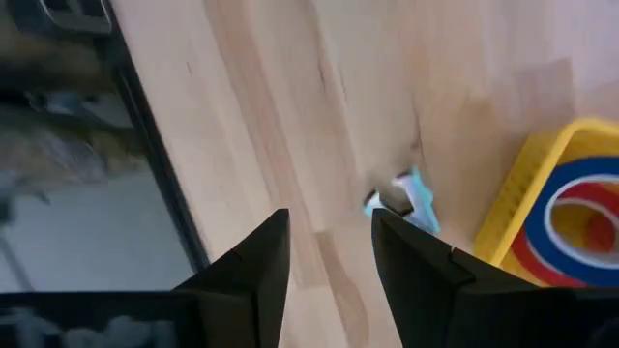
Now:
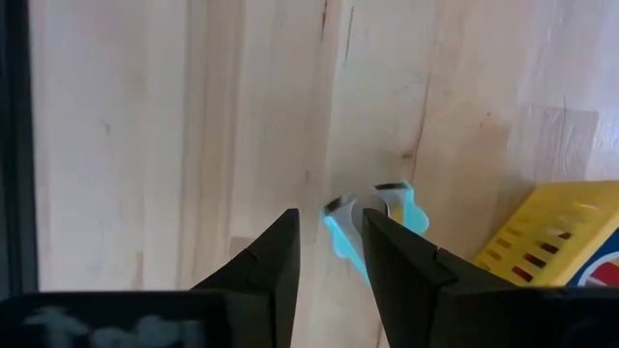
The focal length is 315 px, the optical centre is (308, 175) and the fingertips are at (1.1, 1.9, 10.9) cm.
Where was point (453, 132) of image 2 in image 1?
[444, 119]
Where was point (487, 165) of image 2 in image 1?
[481, 133]
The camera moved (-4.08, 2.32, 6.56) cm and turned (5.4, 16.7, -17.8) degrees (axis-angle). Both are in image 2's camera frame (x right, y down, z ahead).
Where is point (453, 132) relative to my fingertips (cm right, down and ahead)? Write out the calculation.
In image 1: (444, 119)
Lens distortion: small
With the camera's turn undone = (444, 119) rotated by (-5.4, -16.7, 17.8) degrees = (351, 179)
Shift in x = 351 - 453 = -102 px
Pixels from centre = 351 - 308 = 43 px
Depth = (focal length × move right - pixels from centre × move ahead) / shift = (315 × (-4.08) - 43 × 6.56) / (-102) = (-1285.2 - 282.08) / (-102) = -1567.28 / (-102) = 15.4 cm
Right of the camera = (x - centre x) × depth / focal length = (453 - 308) × 15.4 / 315 = 7.1 cm
Down from the camera = (y - centre y) × depth / focal length = (132 - 175) × 15.4 / 315 = -2.1 cm
Offset = (right, down, depth) - fingertips = (7.1, -2.1, 15.4) - (1.1, 1.9, 10.9) = (6.0, -4.0, 4.5) cm
Between the fingers? no
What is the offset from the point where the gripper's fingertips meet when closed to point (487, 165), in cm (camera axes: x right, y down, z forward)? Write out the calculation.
In image 1: (481, 133)
Lens distortion: small
With the camera's turn undone = (481, 133) rotated by (-5.4, -16.7, 17.8) degrees = (376, 201)
Shift in x = 376 - 487 = -111 px
Pixels from centre = 376 - 308 = 68 px
Depth = (focal length × move right - pixels from centre × move ahead) / shift = (315 × (-4.08) - 68 × 6.56) / (-111) = (-1285.2 - 446.08) / (-111) = -1731.28 / (-111) = 15.6 cm
Right of the camera = (x - centre x) × depth / focal length = (487 - 308) × 15.6 / 315 = 8.9 cm
Down from the camera = (y - centre y) × depth / focal length = (165 - 175) × 15.6 / 315 = -0.5 cm
Offset = (right, down, depth) - fingertips = (8.9, -0.5, 15.6) - (1.1, 1.9, 10.9) = (7.8, -2.4, 4.7) cm
Between the fingers? no
